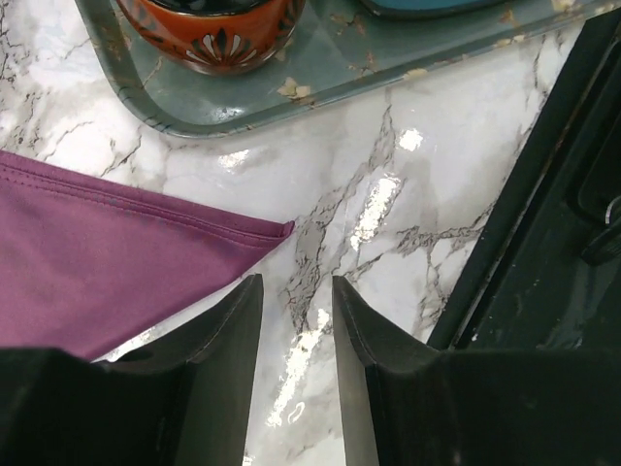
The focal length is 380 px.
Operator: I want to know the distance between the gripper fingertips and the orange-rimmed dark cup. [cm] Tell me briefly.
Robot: 9.9 centimetres away.
